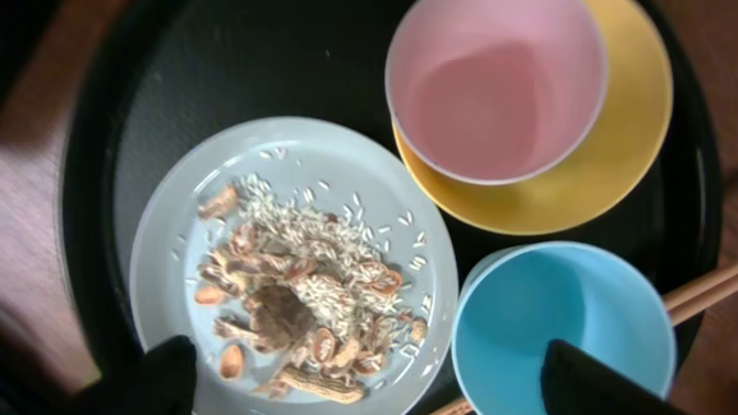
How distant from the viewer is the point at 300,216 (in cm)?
23.9

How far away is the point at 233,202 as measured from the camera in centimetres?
24.3

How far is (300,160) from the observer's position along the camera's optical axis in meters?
0.239

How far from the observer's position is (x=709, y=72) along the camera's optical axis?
22.2 centimetres

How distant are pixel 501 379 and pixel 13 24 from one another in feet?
1.151

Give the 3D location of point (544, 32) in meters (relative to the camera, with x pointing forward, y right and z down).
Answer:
(0.162, 0.069, -0.069)

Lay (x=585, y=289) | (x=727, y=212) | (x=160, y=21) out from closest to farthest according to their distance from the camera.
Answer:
(x=585, y=289)
(x=727, y=212)
(x=160, y=21)

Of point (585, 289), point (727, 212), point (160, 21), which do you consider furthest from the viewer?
point (160, 21)

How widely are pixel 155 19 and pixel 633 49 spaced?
0.261 meters

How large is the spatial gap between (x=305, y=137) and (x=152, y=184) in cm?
10.7

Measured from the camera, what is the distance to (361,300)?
22.9 cm

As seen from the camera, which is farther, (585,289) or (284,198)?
(284,198)

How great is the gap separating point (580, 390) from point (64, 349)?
0.314 meters

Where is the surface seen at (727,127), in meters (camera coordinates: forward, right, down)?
(0.221, 0.192, -0.043)

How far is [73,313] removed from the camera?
0.816 ft

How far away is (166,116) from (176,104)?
0.010 m

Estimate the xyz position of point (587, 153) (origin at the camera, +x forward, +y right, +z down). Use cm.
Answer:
(20.8, 11.0, -2.7)

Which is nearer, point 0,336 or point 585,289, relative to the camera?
point 585,289

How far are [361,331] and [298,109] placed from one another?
0.439ft

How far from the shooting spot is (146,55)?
0.843ft

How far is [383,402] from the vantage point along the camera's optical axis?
23.1 cm

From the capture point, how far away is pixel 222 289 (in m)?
0.238

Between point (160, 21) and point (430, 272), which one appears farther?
point (160, 21)
